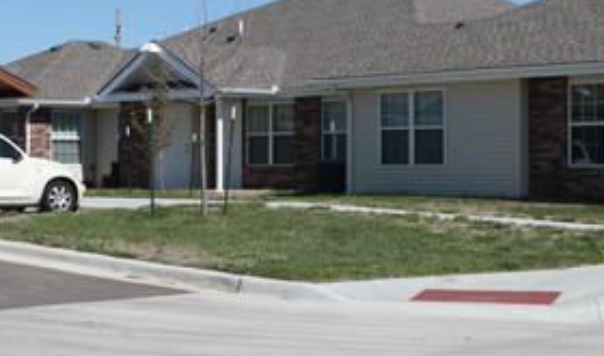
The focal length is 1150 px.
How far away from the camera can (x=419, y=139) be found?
25.2m

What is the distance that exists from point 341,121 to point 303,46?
12.8ft

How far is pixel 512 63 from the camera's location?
23.2 meters

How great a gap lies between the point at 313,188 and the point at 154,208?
287 inches

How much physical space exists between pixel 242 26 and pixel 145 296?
21.6 m

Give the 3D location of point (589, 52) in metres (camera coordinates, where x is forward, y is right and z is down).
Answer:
(22.17, 5.66, -2.46)

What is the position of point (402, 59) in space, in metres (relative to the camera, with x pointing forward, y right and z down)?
(26.06, 2.28, -2.70)

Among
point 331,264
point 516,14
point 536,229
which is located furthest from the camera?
point 516,14

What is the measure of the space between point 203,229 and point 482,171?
8744 mm

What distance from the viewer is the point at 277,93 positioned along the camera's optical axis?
27935 mm

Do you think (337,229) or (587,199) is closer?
(337,229)

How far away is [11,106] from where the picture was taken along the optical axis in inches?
1336

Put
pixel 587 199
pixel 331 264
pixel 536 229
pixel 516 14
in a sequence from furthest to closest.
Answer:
pixel 516 14 → pixel 587 199 → pixel 536 229 → pixel 331 264

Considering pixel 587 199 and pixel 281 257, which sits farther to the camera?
pixel 587 199

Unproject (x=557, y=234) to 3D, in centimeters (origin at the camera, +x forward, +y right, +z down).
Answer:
(1631, 366, 81)

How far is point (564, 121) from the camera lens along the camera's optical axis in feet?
74.6

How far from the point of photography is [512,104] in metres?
23.5

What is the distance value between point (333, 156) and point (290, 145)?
1474 millimetres

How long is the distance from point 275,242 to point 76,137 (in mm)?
19619

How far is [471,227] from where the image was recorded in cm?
1736

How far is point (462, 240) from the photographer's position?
51.4 feet

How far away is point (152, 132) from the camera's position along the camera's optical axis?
72.1 feet

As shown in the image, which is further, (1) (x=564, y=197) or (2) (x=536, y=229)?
(1) (x=564, y=197)
